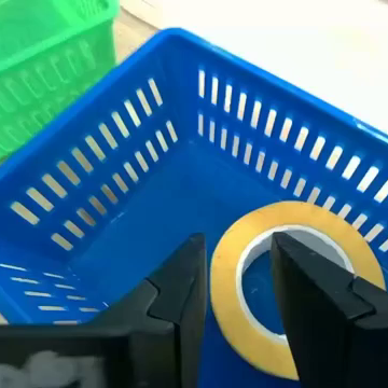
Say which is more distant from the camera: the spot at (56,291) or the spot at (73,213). spot at (73,213)
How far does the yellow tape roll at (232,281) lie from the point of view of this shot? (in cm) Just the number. 12.7
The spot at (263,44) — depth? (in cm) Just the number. 21.3
